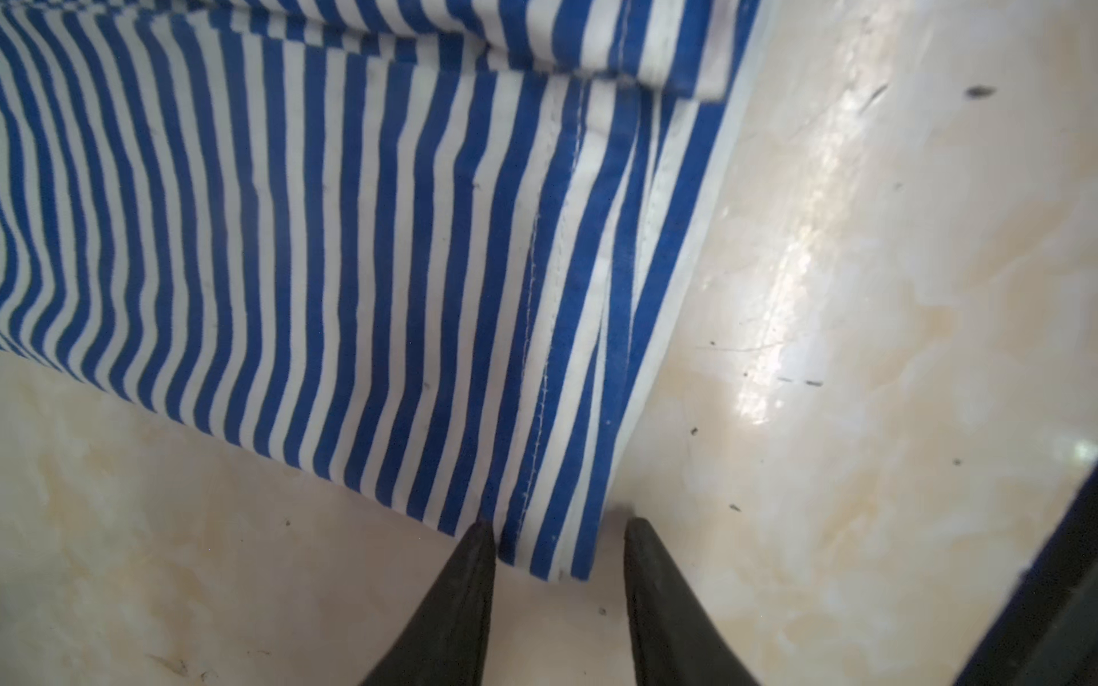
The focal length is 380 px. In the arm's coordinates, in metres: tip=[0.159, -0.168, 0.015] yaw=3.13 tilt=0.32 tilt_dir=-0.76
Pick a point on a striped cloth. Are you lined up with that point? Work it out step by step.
Striped cloth: at (352, 220)
Where the gripper would land: (554, 535)
Error right in the image ~ -0.049 m
Error up in the image ~ 0.074 m
Image right, in the arm's axes = (cos(yaw), sin(yaw)) = (cos(3.13), sin(3.13)) = (-1.000, 0.012)
Image up, in the arm's axes = (-sin(yaw), cos(yaw)) = (-0.012, -1.000)
Move = error right * image right + error up * image up = -0.049 * (-1.000, 0.012) + 0.074 * (-0.012, -1.000) = (0.048, -0.075) m
Goal = tip + move = (0.159, -0.168) + (0.048, -0.075) = (0.207, -0.243) m
Distance to move = sqrt(0.048**2 + (-0.075)**2) = 0.089 m
Lined up (within 0.02 m)? 0.089 >= 0.02, so no
